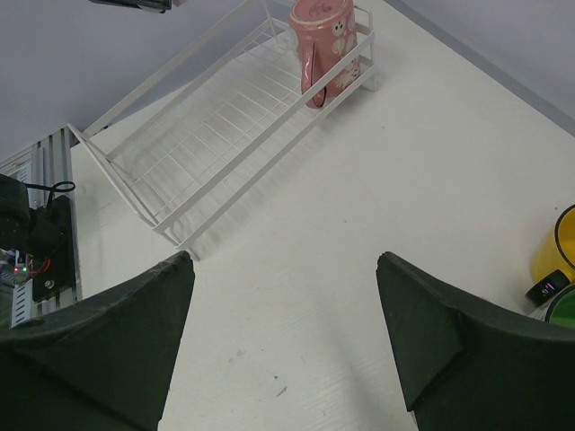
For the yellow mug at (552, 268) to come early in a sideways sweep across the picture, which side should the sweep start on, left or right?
right
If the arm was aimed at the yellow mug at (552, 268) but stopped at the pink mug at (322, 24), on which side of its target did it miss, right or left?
left
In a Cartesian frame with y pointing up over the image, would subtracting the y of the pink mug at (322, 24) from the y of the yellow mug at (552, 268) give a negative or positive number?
negative
